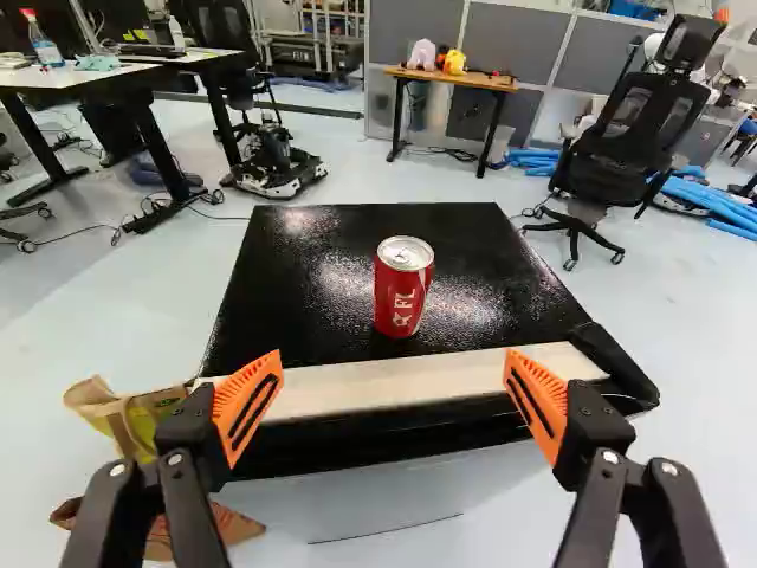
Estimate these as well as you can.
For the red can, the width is 6 centimetres.
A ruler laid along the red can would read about 12 centimetres.
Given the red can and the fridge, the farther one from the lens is the fridge.
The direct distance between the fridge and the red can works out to 22 centimetres.
